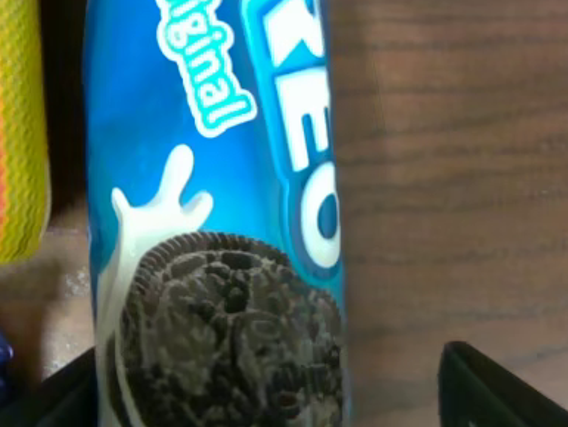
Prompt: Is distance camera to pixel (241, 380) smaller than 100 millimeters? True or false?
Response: True

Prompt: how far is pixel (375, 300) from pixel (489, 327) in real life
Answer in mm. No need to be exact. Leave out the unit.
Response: 29

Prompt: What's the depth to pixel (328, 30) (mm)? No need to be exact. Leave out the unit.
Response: 114

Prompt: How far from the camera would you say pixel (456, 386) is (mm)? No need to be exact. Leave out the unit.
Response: 85

